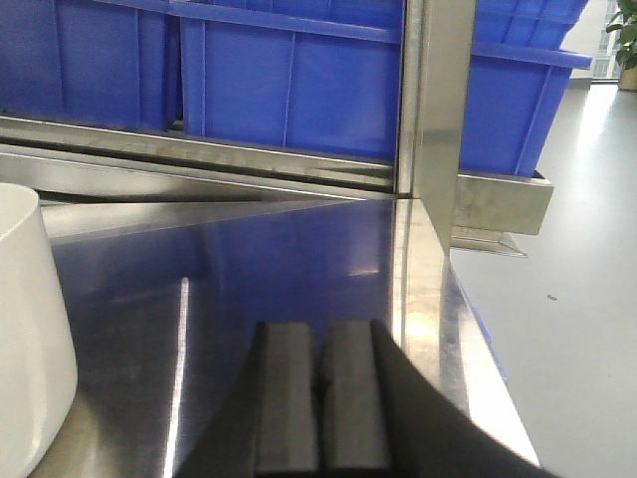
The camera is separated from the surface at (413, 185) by 0.53 metres.
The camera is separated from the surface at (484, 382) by 0.28 metres.
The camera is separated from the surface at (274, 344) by 0.10 metres.
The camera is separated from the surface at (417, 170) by 0.52 metres.
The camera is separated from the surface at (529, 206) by 0.57 metres.
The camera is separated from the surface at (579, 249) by 2.20 metres.
